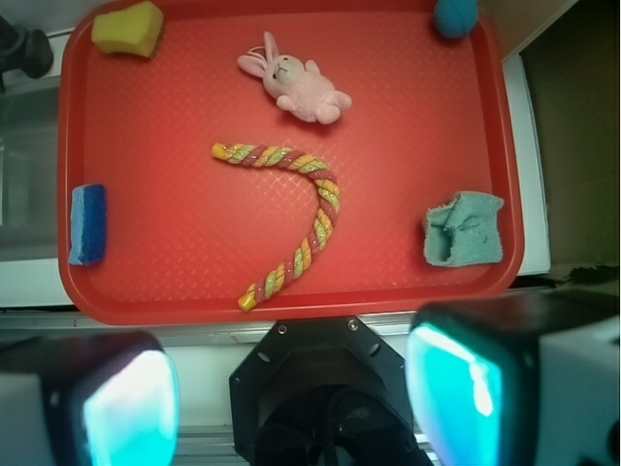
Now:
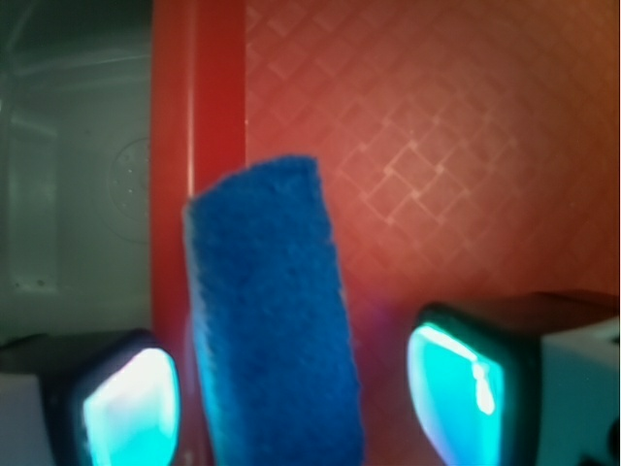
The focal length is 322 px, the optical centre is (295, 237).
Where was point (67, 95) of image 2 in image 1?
[33, 144]
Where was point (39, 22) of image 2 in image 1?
[20, 115]
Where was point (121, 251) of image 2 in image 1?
[56, 208]
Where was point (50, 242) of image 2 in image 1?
[26, 206]
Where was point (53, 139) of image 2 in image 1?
[27, 163]
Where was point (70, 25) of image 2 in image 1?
[34, 116]
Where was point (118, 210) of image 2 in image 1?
[55, 192]
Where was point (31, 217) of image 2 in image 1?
[17, 196]
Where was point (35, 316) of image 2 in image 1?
[18, 238]
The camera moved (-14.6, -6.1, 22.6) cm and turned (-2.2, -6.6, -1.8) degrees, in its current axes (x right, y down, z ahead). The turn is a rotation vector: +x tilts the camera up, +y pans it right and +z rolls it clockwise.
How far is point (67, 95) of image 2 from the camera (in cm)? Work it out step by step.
In image 1: (33, 144)
Lens distortion: too large to triangulate
Estimated depth ≈ 14.7 cm
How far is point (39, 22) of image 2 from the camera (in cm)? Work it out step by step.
In image 1: (20, 115)
Lens distortion: too large to triangulate
Estimated depth ≈ 13.0 cm
